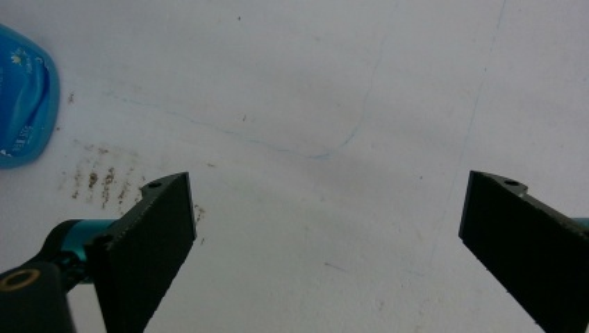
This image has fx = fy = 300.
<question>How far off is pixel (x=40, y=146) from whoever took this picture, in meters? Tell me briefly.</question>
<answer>The picture puts pixel (x=40, y=146) at a depth of 0.203 m.</answer>
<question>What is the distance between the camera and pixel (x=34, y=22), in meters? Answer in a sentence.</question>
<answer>From the look of it, pixel (x=34, y=22) is 0.217 m from the camera.</answer>
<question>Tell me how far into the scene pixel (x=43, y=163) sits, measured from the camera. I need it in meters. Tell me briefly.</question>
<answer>Pixel (x=43, y=163) has a depth from the camera of 0.210 m.</answer>
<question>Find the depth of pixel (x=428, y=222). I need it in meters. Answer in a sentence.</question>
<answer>Seen from the camera, pixel (x=428, y=222) lies at a depth of 0.200 m.</answer>
